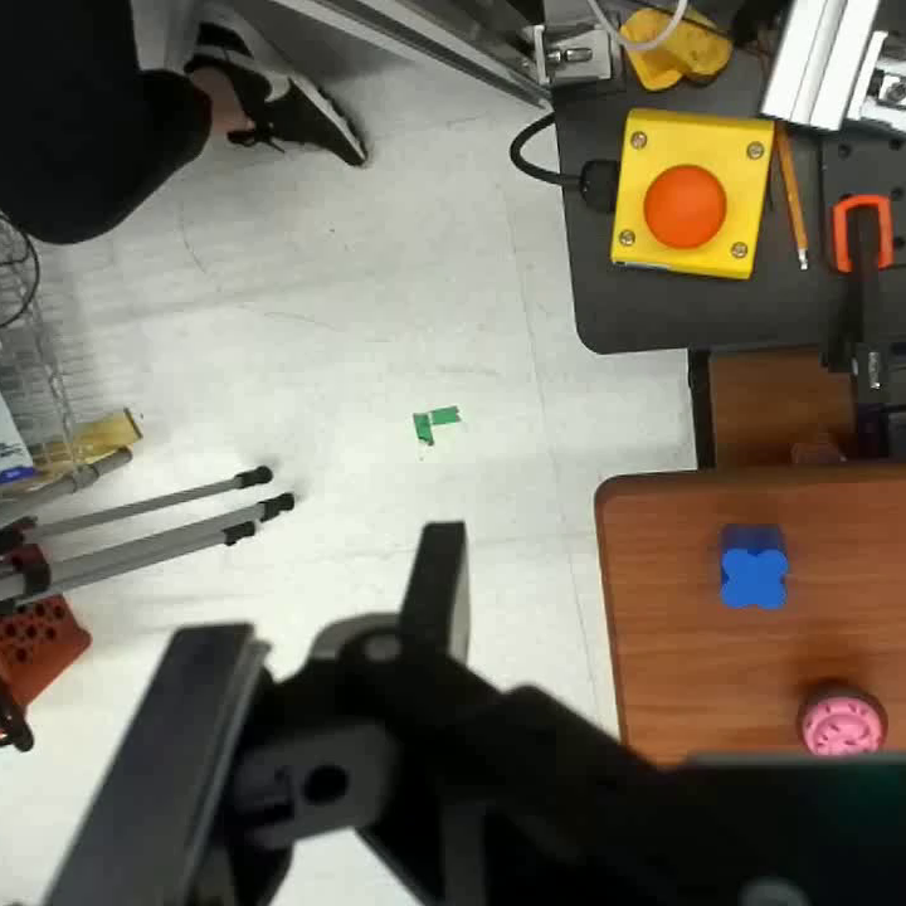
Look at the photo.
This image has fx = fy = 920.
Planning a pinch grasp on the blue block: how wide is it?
3.8 cm.
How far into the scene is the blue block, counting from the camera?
52.3 cm.
